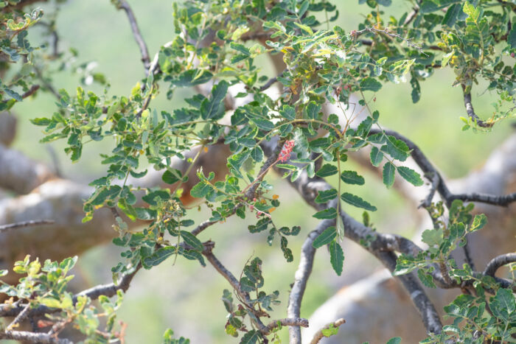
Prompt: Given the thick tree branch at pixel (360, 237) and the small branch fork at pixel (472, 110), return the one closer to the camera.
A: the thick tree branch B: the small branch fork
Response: B: the small branch fork

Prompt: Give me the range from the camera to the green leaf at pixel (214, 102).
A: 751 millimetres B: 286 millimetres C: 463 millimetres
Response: A: 751 millimetres

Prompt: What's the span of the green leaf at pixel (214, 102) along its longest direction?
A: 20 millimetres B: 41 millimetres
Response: B: 41 millimetres

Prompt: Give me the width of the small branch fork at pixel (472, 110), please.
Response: 7 millimetres.

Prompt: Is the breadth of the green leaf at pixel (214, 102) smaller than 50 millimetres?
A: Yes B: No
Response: A: Yes

